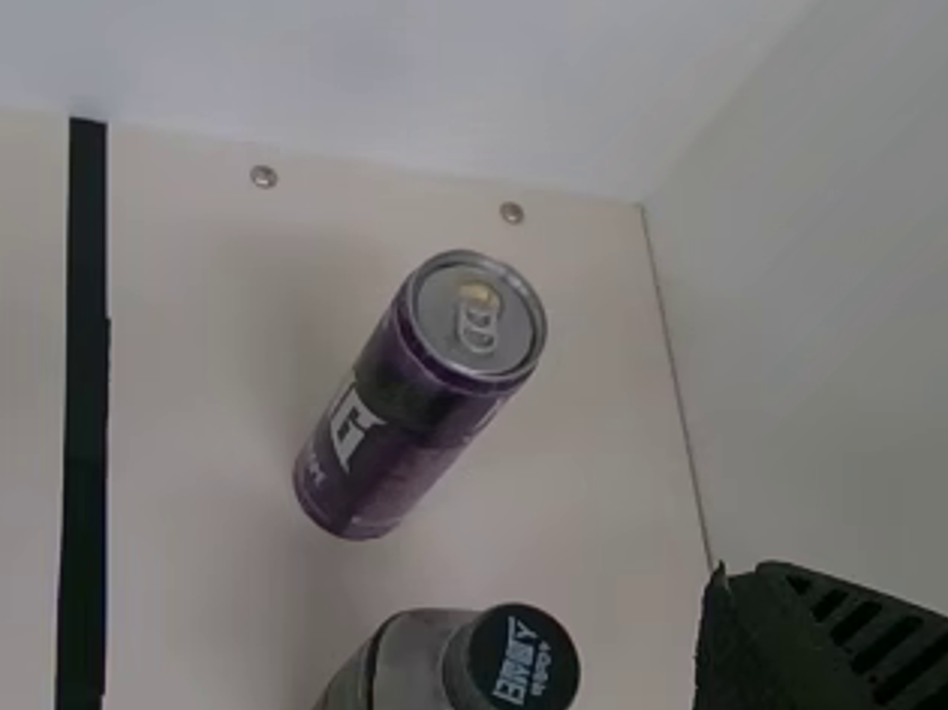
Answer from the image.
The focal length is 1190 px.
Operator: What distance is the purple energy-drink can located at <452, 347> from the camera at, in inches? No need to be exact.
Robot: approximately 16 in
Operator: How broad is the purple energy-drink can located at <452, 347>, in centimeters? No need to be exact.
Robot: approximately 5 cm
